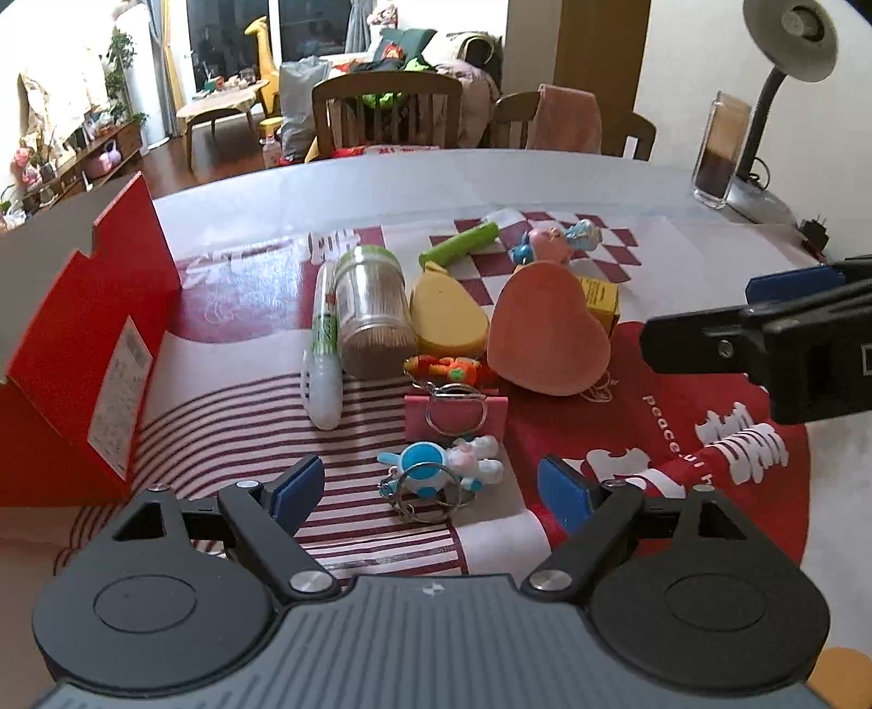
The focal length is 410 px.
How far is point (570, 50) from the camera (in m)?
1.538
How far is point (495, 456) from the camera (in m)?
0.189
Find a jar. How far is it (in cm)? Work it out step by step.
Pixel: (376, 338)
Opposite edges: (337, 314), (408, 309)
Apparent size = sqrt((408 - 337)^2 + (314 - 309)^2) = 71 px
Physical size: about 3.9 cm
Depth = focal length * physical size / apparent size = 410 * 3.9 / 71 = 22.5 cm
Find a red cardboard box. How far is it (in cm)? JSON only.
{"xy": [89, 279], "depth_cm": 15.9}
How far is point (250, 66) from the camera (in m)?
3.231
